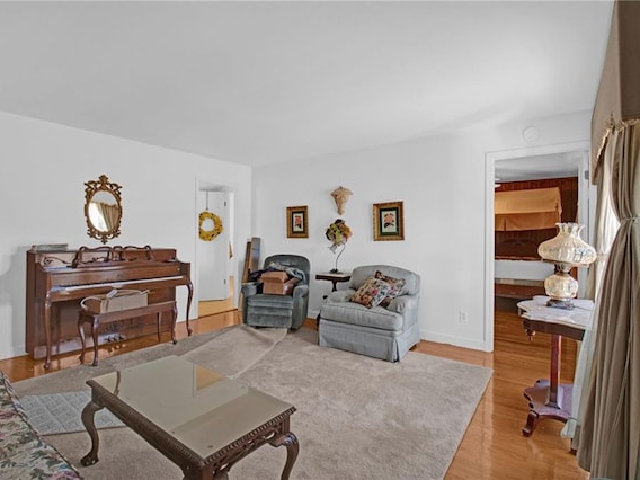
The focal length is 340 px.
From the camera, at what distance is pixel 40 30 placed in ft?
6.25

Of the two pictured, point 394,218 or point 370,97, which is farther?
point 394,218

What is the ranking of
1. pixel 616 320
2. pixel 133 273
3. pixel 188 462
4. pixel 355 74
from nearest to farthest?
pixel 188 462, pixel 616 320, pixel 355 74, pixel 133 273

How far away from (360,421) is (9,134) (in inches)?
160

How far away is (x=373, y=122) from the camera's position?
11.5ft

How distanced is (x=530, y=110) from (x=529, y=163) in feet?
6.60

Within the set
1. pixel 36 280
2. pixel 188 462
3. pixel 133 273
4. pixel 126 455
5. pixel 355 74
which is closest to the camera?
pixel 188 462

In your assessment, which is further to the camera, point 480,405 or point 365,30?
point 480,405

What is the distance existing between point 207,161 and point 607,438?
504 centimetres

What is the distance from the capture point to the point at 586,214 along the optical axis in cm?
338

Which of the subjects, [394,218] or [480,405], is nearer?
[480,405]

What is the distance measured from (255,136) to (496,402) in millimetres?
3516

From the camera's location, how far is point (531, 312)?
2.29 m

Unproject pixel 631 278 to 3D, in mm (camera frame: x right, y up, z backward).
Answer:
(1314, -164, -1477)

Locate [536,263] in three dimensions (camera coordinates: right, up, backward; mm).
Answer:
(3312, -354, -5306)

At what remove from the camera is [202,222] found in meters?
6.27

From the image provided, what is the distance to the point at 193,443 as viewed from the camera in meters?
1.33

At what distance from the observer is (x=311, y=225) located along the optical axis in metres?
5.06

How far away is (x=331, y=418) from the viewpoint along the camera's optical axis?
2310mm

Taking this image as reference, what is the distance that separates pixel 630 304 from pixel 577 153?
136 inches

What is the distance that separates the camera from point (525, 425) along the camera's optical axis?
2.28 m

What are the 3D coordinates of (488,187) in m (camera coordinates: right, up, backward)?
(1.81, 0.57, -3.72)

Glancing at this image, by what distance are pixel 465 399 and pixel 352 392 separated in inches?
33.8
